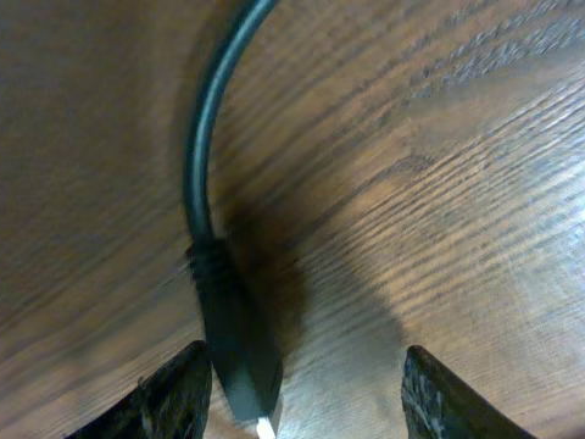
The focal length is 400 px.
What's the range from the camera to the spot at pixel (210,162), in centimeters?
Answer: 9.5
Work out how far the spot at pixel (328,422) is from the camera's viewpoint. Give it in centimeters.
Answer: 11.3
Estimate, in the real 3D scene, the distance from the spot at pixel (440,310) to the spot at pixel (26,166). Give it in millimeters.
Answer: 114
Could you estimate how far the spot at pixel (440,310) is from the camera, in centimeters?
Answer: 9.3
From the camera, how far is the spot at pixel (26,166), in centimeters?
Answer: 10.9
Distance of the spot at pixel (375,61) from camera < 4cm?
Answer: no
